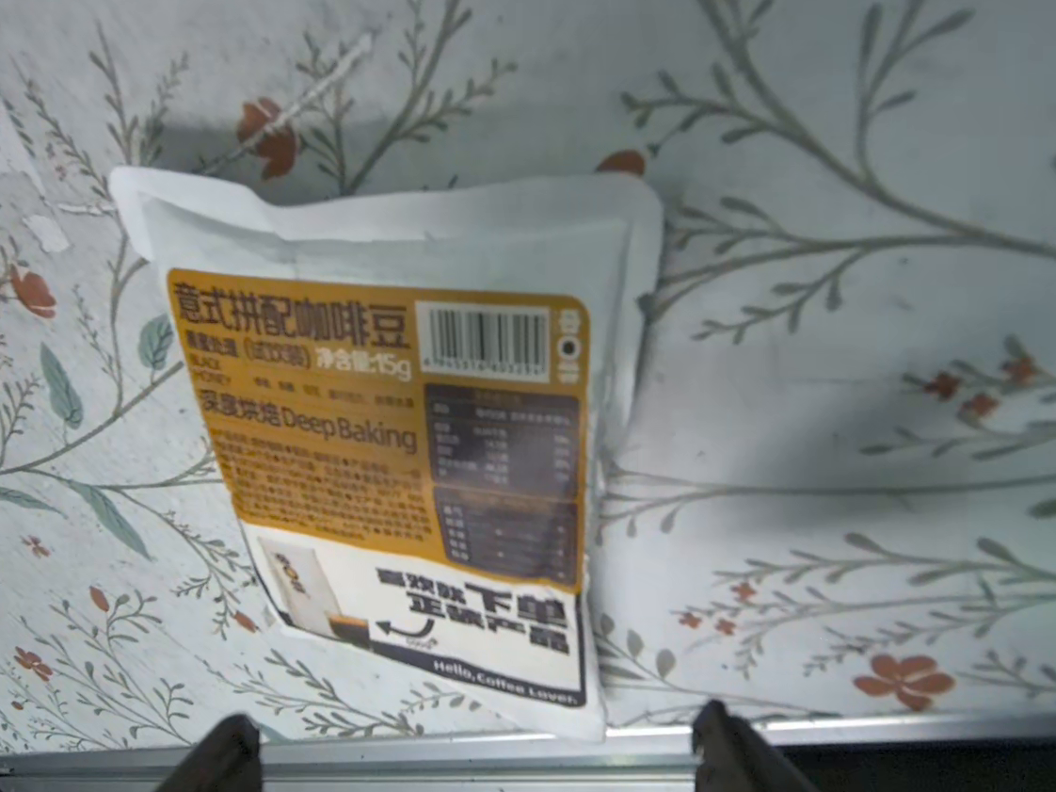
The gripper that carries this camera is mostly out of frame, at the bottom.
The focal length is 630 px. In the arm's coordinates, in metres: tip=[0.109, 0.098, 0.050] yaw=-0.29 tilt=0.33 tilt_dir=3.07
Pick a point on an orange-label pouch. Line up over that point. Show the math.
Orange-label pouch: pixel (394, 461)
Where the gripper would land: (556, 555)
Offset right in the image: about -0.034 m
Offset up in the image: about 0.015 m
Image right, in the arm's axes = (cos(yaw), sin(yaw)) = (cos(-0.29), sin(-0.29)) = (0.958, -0.286)
Image up, in the arm's axes = (-sin(yaw), cos(yaw)) = (0.286, 0.958)
Move = offset right * image right + offset up * image up = -0.034 * (0.958, -0.286) + 0.015 * (0.286, 0.958) = (-0.028, 0.024) m
Target = tip + move = (0.109, 0.098) + (-0.028, 0.024) = (0.081, 0.122) m
Distance to move = sqrt((-0.028)^2 + 0.024^2) = 0.037 m
Lined up before moving (within 0.02 m)? 0.037 >= 0.02, so no
